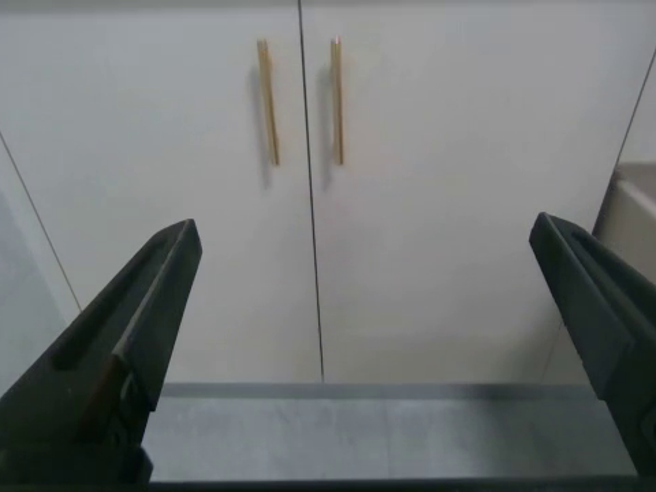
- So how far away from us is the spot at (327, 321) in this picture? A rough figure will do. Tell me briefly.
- Approximately 734 millimeters.
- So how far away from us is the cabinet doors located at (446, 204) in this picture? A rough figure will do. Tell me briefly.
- Approximately 607 millimeters.
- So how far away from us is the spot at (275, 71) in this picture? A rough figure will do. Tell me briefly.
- Approximately 517 millimeters.
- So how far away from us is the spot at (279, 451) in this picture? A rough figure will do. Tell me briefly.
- Approximately 819 millimeters.
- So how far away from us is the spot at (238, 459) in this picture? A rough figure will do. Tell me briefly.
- Approximately 809 millimeters.
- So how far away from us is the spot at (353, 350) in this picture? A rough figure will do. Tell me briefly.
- Approximately 771 millimeters.
